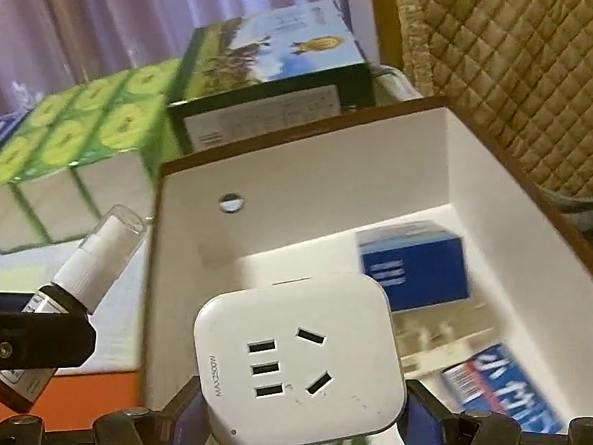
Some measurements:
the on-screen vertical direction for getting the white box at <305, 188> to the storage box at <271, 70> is up
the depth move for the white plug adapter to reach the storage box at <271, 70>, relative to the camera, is farther
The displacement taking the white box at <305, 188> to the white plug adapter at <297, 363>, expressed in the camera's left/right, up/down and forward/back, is 2 mm to the left, 91 mm down and 309 mm back.
